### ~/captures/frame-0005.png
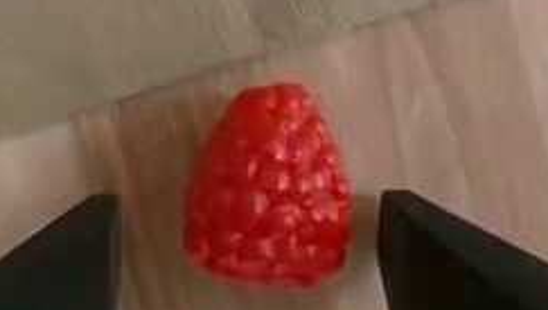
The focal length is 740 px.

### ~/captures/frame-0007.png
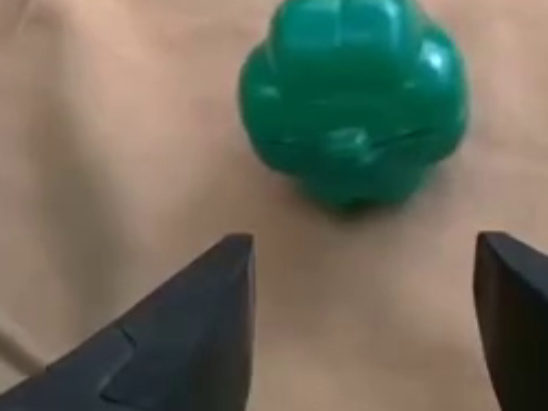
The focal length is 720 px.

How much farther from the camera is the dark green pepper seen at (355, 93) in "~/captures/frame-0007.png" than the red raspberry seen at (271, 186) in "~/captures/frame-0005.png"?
3.8 cm
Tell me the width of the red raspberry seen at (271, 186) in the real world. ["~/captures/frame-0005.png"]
2.2 cm
